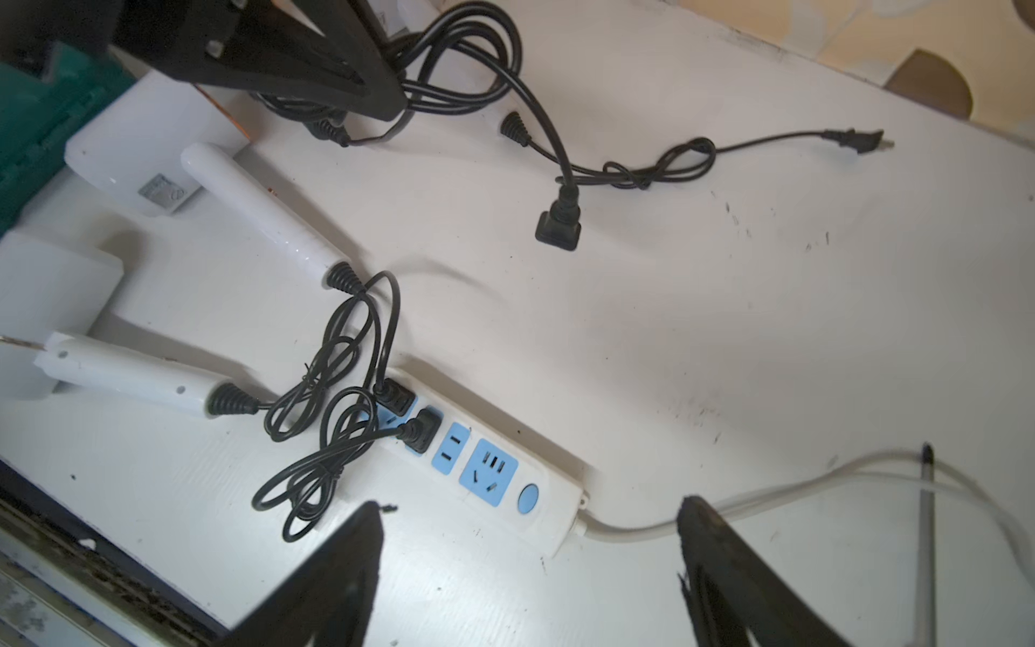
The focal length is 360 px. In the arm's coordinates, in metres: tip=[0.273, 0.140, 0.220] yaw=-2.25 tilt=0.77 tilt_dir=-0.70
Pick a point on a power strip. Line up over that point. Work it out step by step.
Power strip: at (490, 473)
Going straight down, the gripper lands at: (520, 472)
Error right in the image ≈ -0.022 m
Error up in the image ≈ 0.000 m
Image right, in the arm's axes = (cos(yaw), sin(yaw)) = (cos(-2.25), sin(-2.25)) = (-0.628, -0.778)
Image up, in the arm's axes = (-sin(yaw), cos(yaw)) = (0.778, -0.628)
Move = error right × image right + error up × image up = -0.022 × (-0.628, -0.778) + 0.000 × (0.778, -0.628) = (0.014, 0.017) m
New position = tip + move = (0.273, 0.140) + (0.014, 0.017) = (0.287, 0.157) m
Distance to move = √(0.014² + 0.017²) = 0.022 m
Already lined up (within 0.02 m)? 0.022 ≥ 0.02, so no
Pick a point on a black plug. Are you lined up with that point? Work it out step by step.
Black plug: at (418, 429)
Going straight down, the gripper lands at: (520, 472)
Error right in the image ≈ -0.075 m
Error up in the image ≈ 0.027 m
Image right, in the arm's axes = (cos(yaw), sin(yaw)) = (cos(-2.25), sin(-2.25)) = (-0.628, -0.778)
Image up, in the arm's axes = (-sin(yaw), cos(yaw)) = (0.778, -0.628)
Move = error right × image right + error up × image up = -0.075 × (-0.628, -0.778) + 0.027 × (0.778, -0.628) = (0.068, 0.041) m
New position = tip + move = (0.273, 0.140) + (0.068, 0.041) = (0.341, 0.181) m
Distance to move = √(0.068² + 0.041²) = 0.079 m
Lined up (within 0.02 m)? 0.079 ≥ 0.02, so no
